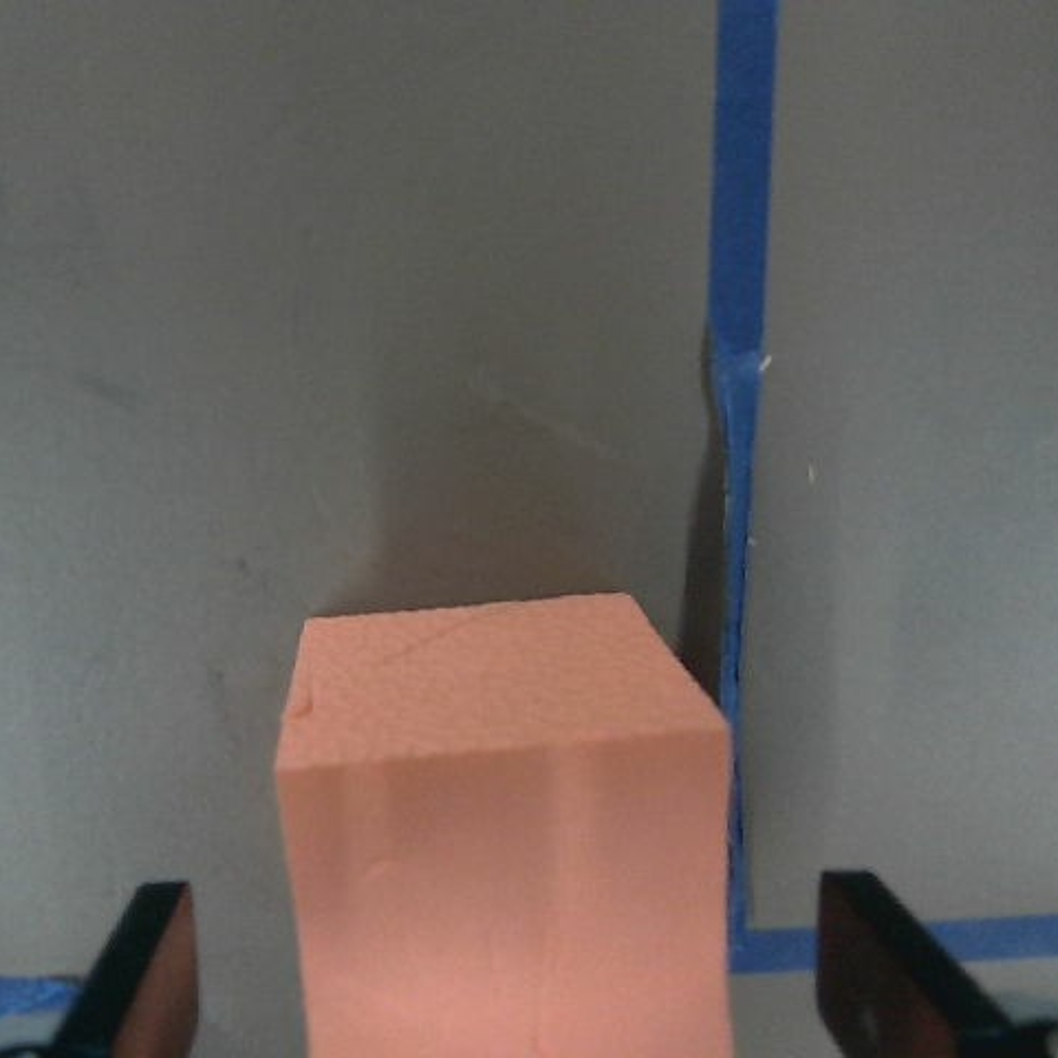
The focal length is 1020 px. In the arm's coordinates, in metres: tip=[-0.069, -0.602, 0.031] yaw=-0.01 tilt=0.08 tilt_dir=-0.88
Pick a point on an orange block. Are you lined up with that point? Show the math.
Orange block: at (503, 772)
Spot straight below the gripper: (499, 901)
Error right in the image ≈ -0.002 m
Error up in the image ≈ 0.033 m
Image right, in the arm's axes = (cos(yaw), sin(yaw)) = (cos(-0.01), sin(-0.01)) = (1.000, -0.010)
Image up, in the arm's axes = (-sin(yaw), cos(yaw)) = (0.010, 1.000)
Move = error right × image right + error up × image up = -0.002 × (1.000, -0.010) + 0.033 × (0.010, 1.000) = (-0.002, 0.033) m
Goal = tip + move = (-0.069, -0.602) + (-0.002, 0.033) = (-0.071, -0.569) m
Length of the move = √((-0.002)² + 0.033²) = 0.033 m
Lined up (within 0.02 m)? 0.033 ≥ 0.02, so no
